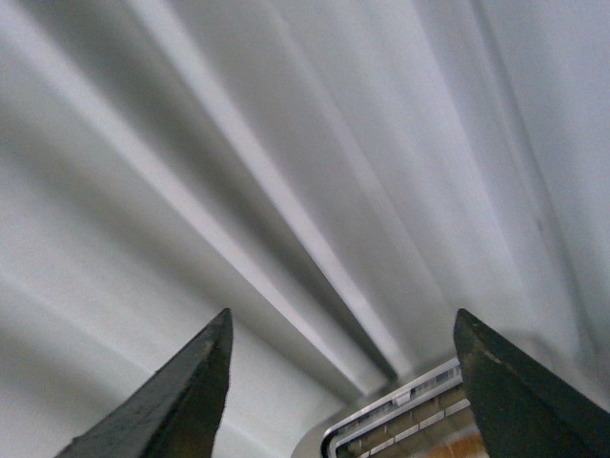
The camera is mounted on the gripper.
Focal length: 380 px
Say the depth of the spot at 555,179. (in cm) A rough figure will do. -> Roughly 38 centimetres from the viewpoint.
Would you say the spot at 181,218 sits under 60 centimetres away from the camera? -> yes
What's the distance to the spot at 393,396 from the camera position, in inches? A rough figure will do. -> 13 inches, roughly.
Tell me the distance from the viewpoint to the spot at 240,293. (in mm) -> Roughly 347 millimetres.
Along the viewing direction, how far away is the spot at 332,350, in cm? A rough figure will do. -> 37 centimetres or so.
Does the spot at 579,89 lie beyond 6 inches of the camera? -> yes
